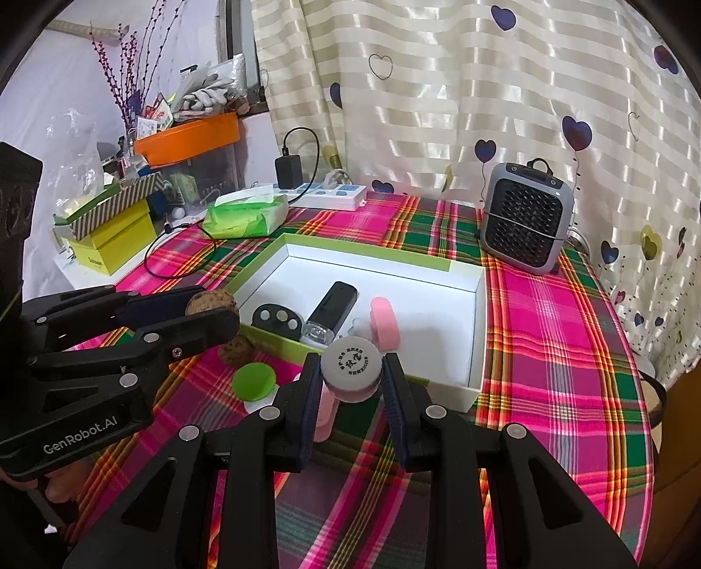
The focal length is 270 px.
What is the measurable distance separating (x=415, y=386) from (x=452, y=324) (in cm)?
16.9

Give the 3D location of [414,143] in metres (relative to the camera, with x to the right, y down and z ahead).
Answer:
(0.122, -0.279, 0.436)

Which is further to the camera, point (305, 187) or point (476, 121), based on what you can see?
point (305, 187)

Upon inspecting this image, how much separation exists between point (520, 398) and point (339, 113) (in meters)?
0.55

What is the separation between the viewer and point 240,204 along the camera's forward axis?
1.314 feet

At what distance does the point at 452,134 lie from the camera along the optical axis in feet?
1.30

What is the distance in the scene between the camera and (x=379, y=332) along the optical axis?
8.52 inches

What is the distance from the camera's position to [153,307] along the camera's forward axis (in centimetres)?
11.9

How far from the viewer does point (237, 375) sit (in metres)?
0.18

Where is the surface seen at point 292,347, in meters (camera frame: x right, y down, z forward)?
(-0.043, 0.041, 0.199)

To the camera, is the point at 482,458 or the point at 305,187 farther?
the point at 305,187

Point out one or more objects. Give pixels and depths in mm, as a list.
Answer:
- black holed tag (277, 316): 227 mm
- small round white-lidded jar (351, 365): 111 mm

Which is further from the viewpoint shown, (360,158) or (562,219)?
(360,158)

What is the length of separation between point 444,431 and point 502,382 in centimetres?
16.4

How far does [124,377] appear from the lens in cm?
6.3

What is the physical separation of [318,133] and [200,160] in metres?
0.27

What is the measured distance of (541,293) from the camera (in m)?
0.28

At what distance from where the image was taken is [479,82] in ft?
0.97
